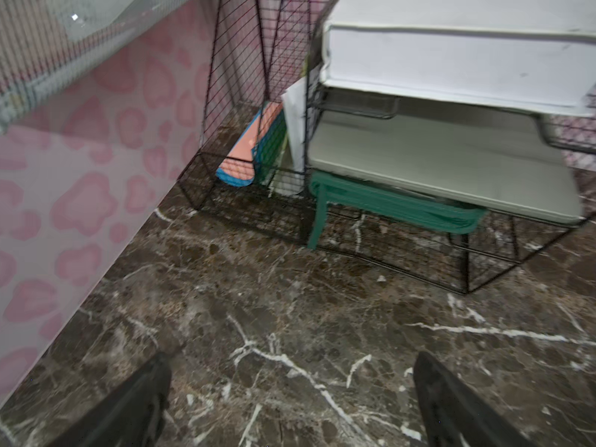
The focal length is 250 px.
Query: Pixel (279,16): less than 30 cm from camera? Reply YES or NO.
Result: NO
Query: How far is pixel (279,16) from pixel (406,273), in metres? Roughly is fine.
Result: 0.45 m
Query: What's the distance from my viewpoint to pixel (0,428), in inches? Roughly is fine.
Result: 10 in
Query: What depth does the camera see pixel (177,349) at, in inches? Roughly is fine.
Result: 12 in
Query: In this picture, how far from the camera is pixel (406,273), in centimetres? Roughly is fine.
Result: 33 cm
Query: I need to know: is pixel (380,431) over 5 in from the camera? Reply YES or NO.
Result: YES
